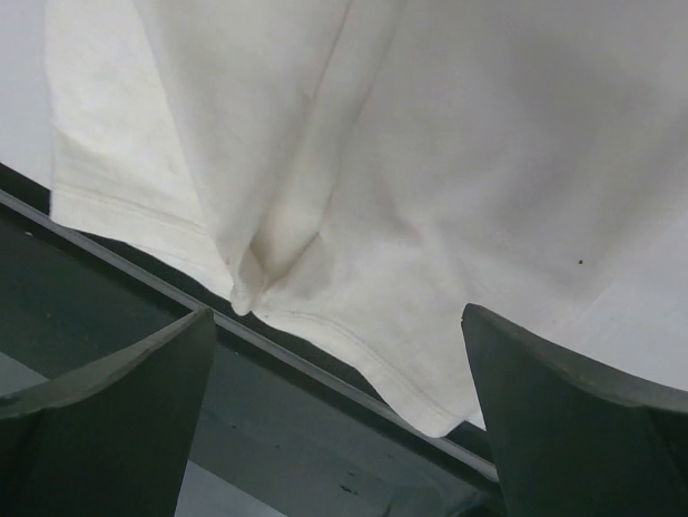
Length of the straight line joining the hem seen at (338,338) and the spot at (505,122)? 5 in.
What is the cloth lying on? A white surface
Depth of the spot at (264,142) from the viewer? 7 in.
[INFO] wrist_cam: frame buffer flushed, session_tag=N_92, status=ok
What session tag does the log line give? N_92
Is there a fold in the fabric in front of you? Yes, there is.
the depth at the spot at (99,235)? 9 in.
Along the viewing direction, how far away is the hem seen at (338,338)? 9 in.
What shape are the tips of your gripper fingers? They taper to narrow, pointed tips with curved edges.
